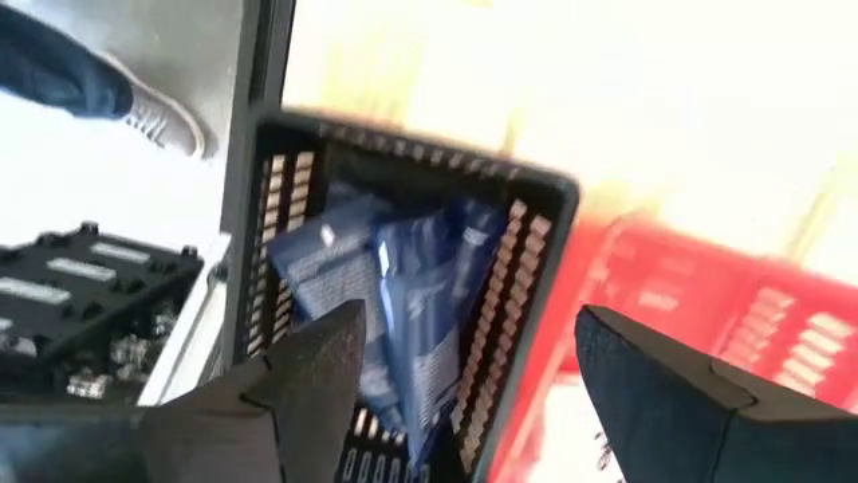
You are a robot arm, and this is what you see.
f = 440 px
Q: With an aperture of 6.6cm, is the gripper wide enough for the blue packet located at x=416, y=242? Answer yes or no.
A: Yes.
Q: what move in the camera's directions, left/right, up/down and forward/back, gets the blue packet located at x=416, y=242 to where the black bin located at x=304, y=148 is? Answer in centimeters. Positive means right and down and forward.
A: (-4.4, -3.7, 1.0)
